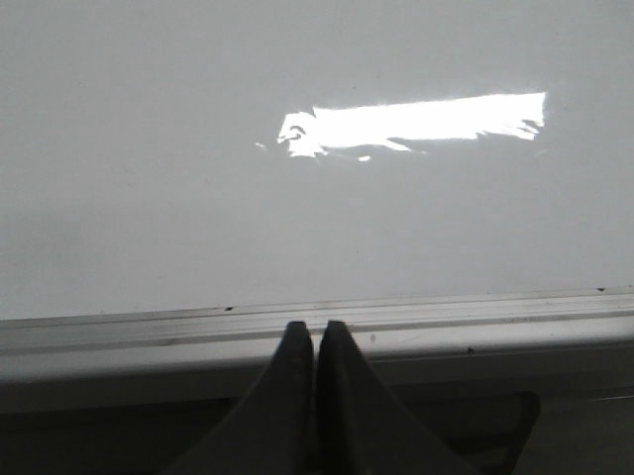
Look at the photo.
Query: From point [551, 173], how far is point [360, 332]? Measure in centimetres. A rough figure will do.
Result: 12 cm
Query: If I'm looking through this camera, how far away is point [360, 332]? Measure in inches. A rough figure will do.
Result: 7 in
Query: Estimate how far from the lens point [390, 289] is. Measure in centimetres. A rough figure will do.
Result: 19 cm
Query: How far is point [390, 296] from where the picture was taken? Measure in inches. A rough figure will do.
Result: 7 in
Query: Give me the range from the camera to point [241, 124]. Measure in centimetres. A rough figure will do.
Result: 21 cm
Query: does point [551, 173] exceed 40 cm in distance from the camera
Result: no
